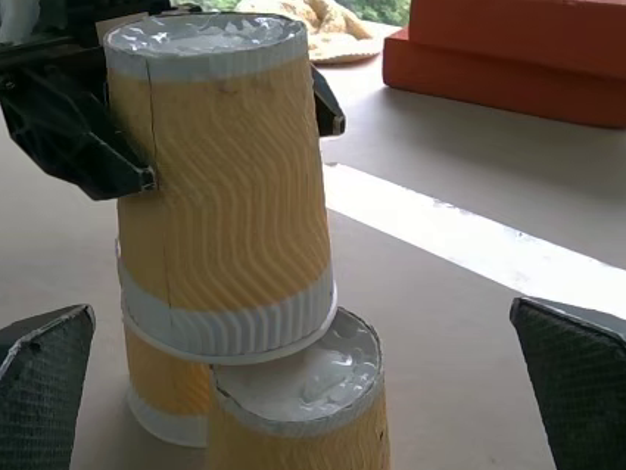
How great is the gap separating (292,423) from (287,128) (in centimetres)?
7.8

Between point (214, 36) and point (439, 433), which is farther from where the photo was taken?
point (439, 433)

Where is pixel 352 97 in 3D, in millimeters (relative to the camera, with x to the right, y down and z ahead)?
(38, -136, 590)

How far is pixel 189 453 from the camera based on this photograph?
9.13 inches

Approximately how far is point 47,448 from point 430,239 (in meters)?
0.31

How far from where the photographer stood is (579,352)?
0.09 metres

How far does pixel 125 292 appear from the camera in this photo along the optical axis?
0.564ft

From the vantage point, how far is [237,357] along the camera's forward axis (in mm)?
160

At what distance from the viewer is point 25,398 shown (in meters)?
0.07

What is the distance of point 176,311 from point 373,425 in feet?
0.22

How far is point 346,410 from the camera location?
160mm

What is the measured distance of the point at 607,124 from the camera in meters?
0.51

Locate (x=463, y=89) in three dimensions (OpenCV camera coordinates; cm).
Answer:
(13.9, -13.6, 56.6)

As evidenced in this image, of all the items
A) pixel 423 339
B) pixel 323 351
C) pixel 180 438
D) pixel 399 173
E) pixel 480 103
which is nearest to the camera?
pixel 323 351

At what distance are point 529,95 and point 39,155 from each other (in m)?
0.46

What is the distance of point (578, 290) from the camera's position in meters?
0.32

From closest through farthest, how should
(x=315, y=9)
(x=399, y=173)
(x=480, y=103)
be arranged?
(x=399, y=173)
(x=480, y=103)
(x=315, y=9)

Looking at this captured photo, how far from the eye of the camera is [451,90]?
1.884 ft

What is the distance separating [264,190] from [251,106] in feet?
0.07

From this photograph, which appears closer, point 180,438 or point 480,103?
point 180,438

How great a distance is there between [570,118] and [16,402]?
0.54m

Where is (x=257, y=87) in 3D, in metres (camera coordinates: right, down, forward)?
(-0.014, -0.035, 0.140)

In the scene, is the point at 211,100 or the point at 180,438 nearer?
the point at 211,100
